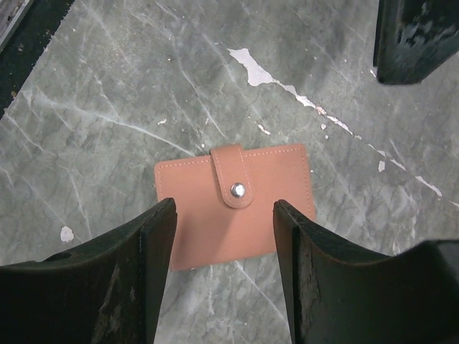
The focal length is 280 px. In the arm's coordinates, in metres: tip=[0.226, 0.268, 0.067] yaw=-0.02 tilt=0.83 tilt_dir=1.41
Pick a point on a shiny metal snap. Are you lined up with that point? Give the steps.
Shiny metal snap: pixel (238, 189)
Going straight down, the gripper lands at: (221, 192)
Offset right in the image ~ 0.011 m
Offset up in the image ~ 0.001 m
Image right, in the arm's axes = (cos(yaw), sin(yaw)) = (cos(-0.02), sin(-0.02)) = (1.000, -0.020)
Image up, in the arm's axes = (-sin(yaw), cos(yaw)) = (0.020, 1.000)
Move = offset right * image right + offset up * image up = 0.011 * (1.000, -0.020) + 0.001 * (0.020, 1.000) = (0.011, 0.001) m
Target = tip + move = (0.226, 0.268) + (0.011, 0.001) = (0.237, 0.269) m
Length of the move = sqrt(0.011**2 + 0.001**2) = 0.011 m
Lined up (within 0.02 m)? 0.011 < 0.02, so yes
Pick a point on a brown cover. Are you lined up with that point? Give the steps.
Brown cover: pixel (222, 227)
Going straight down, the gripper lands at: (221, 192)
Offset right in the image ~ 0.001 m
Offset up in the image ~ -0.024 m
Image right, in the arm's axes = (cos(yaw), sin(yaw)) = (cos(-0.02), sin(-0.02)) = (1.000, -0.020)
Image up, in the arm's axes = (-sin(yaw), cos(yaw)) = (0.020, 1.000)
Move = offset right * image right + offset up * image up = 0.001 * (1.000, -0.020) + (-0.024) * (0.020, 1.000) = (0.001, -0.024) m
Target = tip + move = (0.226, 0.268) + (0.001, -0.024) = (0.227, 0.244) m
Length of the move = sqrt(0.001**2 + (-0.024)**2) = 0.024 m
Lined up (within 0.02 m)? 0.024 >= 0.02, so no
